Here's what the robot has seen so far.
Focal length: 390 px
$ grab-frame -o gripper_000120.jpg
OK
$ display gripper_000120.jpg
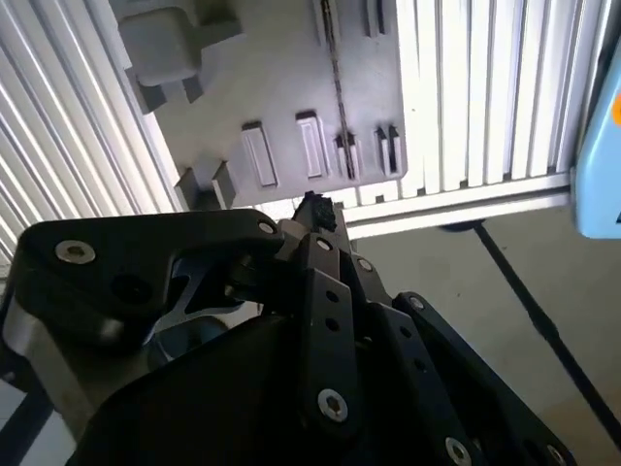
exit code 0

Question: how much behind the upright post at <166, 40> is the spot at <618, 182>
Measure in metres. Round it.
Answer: 0.15

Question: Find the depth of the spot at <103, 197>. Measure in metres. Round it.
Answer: 0.37

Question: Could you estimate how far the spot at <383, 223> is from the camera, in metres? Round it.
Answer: 0.38

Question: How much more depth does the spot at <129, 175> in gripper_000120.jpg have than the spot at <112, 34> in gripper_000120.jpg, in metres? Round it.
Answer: 0.06

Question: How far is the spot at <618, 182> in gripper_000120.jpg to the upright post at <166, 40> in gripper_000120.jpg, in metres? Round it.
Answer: 0.36

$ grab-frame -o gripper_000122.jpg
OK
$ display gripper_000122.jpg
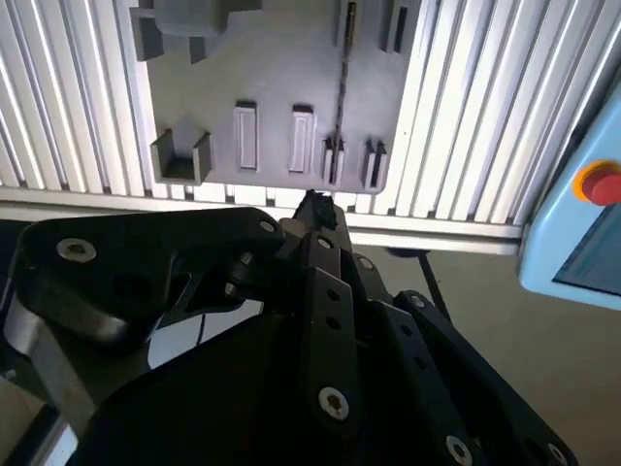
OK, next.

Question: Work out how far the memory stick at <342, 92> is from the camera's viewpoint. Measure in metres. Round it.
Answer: 0.31

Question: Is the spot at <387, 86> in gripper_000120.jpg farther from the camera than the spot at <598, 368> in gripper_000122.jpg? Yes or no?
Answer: No.

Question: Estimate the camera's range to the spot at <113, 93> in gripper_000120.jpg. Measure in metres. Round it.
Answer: 0.32

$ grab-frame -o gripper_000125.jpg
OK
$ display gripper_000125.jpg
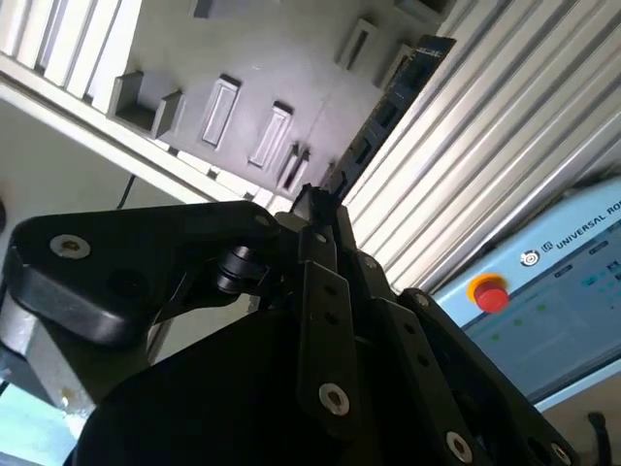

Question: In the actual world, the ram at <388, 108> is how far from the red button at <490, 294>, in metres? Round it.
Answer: 0.27

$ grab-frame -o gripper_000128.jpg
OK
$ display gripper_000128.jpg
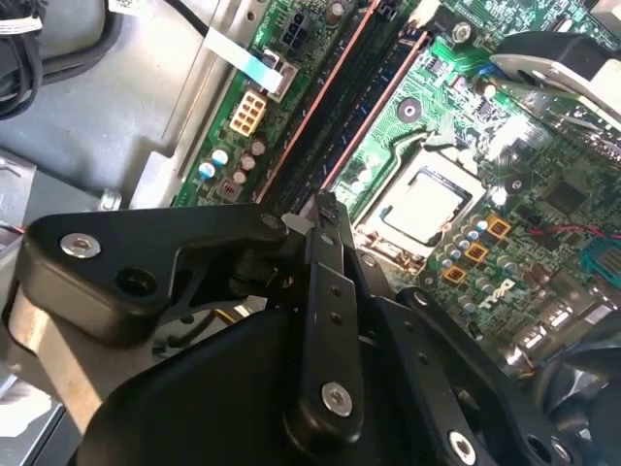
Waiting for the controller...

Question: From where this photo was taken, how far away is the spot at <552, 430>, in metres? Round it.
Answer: 0.08

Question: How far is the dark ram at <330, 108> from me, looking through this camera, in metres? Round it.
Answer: 0.18

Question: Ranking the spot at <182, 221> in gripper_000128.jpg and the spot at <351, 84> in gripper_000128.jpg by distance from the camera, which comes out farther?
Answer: spot at <351, 84> in gripper_000128.jpg

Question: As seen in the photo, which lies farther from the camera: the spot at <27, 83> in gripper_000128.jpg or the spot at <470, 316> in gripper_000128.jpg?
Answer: spot at <470, 316> in gripper_000128.jpg

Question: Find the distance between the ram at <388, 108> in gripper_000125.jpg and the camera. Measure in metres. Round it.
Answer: 0.14

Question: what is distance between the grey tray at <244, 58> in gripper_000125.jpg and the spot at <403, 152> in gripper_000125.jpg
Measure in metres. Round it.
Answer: 0.16

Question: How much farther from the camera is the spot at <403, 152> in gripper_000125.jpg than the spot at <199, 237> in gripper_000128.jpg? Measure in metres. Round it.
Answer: 0.25

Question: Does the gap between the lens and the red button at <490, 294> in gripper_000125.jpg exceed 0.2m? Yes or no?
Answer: Yes.

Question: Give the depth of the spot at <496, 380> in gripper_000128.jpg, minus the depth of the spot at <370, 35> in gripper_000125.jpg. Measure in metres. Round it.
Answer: -0.19

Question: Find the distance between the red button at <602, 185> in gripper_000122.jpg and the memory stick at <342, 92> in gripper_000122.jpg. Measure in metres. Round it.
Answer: 0.22

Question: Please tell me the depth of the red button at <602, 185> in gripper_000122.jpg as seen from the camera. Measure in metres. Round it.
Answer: 0.30

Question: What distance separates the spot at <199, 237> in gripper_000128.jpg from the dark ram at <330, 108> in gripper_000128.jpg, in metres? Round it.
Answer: 0.11

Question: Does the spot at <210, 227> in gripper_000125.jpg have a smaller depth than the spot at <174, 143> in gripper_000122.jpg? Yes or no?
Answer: Yes.

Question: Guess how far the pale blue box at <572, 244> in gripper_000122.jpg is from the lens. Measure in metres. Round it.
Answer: 0.36

